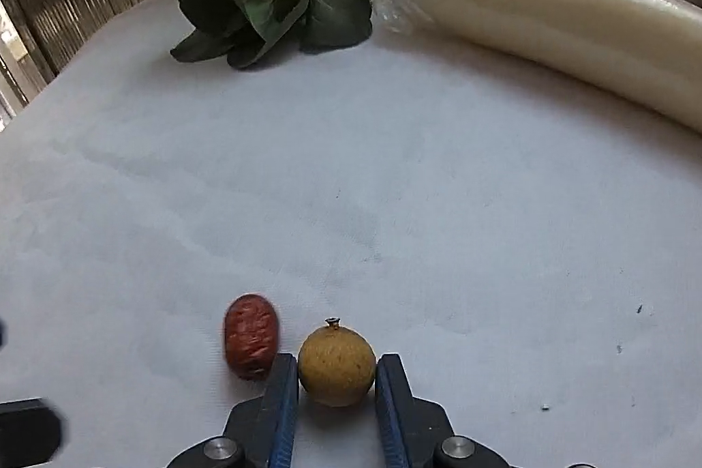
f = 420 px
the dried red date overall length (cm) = 2.8
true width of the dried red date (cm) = 1.8
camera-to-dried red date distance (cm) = 12.9
